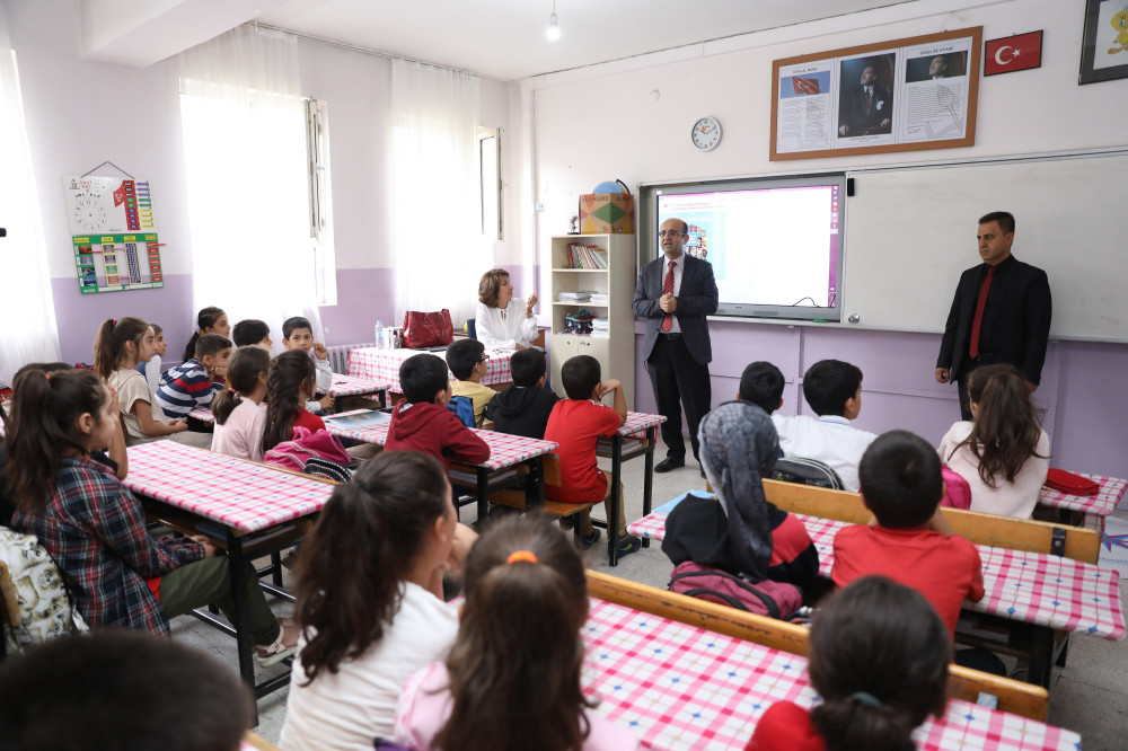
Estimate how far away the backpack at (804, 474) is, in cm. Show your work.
Opposite edges: (771, 475), (844, 487)
Actual size ≈ 24.3 cm
Size in pixels = √((844 − 771)² + (487 − 475)²) = 74 px
Focal length ≈ 750 px
Depth = focal length × actual size ÷ size in pixels = 750 × 24.3 ÷ 74 = 246.3 cm
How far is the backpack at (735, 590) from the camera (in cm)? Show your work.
Opposite edges: (671, 574), (802, 605)
Actual size ≈ 30.1 cm
Size in pixels = √((802 − 671)² + (605 − 574)²) = 135 px
Depth = focal length × actual size ÷ size in pixels = 750 × 30.1 ÷ 135 = 167.2 cm
